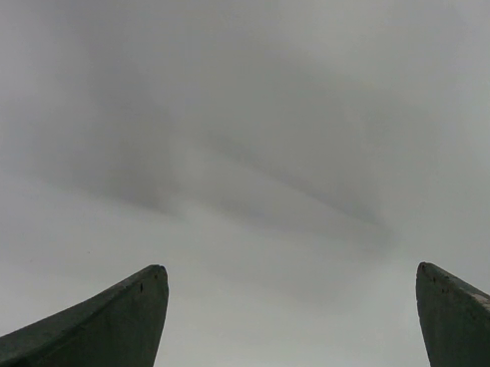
Is the white paper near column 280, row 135 less than 9.9 centimetres from where the fingers end? True or false? True
